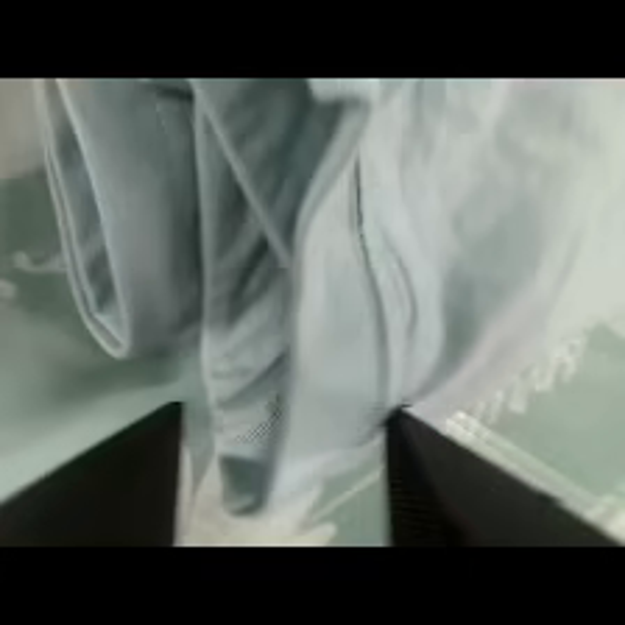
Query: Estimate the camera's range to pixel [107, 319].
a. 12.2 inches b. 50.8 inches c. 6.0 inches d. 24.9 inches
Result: c.
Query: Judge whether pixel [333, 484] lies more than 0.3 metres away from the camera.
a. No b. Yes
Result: a.
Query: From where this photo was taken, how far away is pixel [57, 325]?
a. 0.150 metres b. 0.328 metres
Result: a.
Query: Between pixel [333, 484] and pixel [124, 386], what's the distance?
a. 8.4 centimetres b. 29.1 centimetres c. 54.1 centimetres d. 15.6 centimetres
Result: a.
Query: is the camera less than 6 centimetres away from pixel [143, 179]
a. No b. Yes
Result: a.
